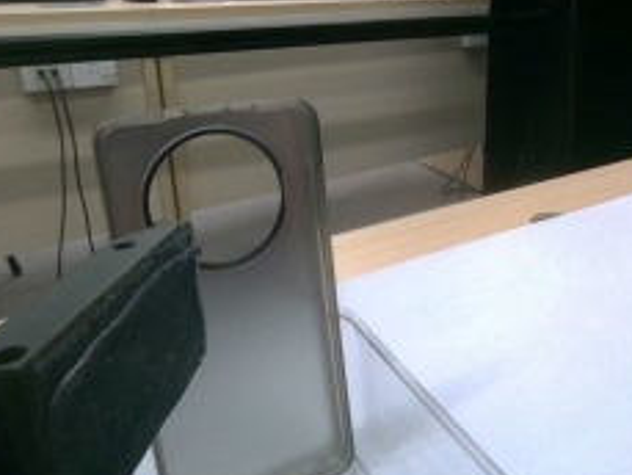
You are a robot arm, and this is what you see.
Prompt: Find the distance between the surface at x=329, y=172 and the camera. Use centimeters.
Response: About 184.3 cm.

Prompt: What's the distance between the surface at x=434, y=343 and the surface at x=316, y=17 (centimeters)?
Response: ~107.1 cm

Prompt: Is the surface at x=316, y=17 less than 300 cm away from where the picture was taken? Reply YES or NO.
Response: YES

